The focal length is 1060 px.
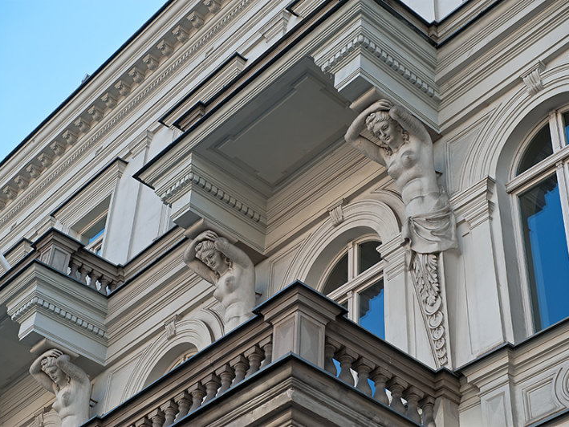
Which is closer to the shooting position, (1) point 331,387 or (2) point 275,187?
(1) point 331,387

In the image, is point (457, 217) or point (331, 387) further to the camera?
point (457, 217)

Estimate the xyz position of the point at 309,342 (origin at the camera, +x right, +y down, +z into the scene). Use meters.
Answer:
(0.20, 1.04, 8.53)

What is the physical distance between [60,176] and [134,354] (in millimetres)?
7714

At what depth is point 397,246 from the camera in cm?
1156

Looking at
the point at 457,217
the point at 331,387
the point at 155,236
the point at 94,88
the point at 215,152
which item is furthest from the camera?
the point at 94,88

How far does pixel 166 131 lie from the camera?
19.2 m

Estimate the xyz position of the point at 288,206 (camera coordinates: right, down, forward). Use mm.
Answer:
(52, -88, 13610)

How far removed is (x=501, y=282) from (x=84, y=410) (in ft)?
23.2

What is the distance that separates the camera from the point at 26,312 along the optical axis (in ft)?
50.2

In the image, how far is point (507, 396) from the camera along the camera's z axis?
9081 millimetres

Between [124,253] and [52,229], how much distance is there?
6.82 feet

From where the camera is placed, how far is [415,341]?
1047 centimetres

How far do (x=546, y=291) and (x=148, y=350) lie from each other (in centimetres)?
683

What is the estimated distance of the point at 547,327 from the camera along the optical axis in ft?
30.0

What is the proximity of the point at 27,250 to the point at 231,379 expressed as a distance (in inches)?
499

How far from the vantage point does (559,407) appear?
8.75 m

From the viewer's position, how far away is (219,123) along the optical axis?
42.9ft

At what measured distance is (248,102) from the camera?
12.7 meters

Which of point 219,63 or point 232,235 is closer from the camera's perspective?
point 232,235

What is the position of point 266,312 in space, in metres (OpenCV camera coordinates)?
(-0.15, 0.83, 8.87)

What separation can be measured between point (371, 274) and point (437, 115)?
1.98 metres

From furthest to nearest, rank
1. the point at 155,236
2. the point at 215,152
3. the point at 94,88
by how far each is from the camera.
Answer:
the point at 94,88
the point at 155,236
the point at 215,152
